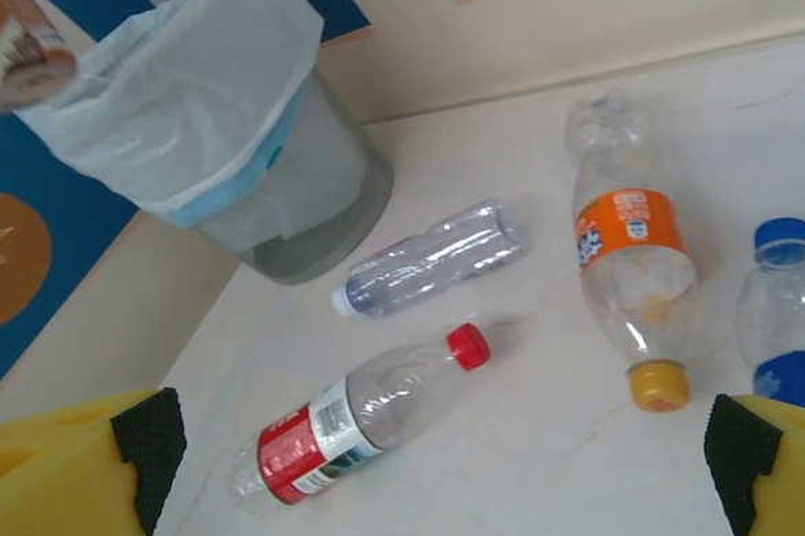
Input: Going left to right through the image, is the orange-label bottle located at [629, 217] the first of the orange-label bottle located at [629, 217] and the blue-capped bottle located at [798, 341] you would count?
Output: yes
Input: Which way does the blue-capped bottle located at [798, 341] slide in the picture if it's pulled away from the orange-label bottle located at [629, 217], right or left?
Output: right
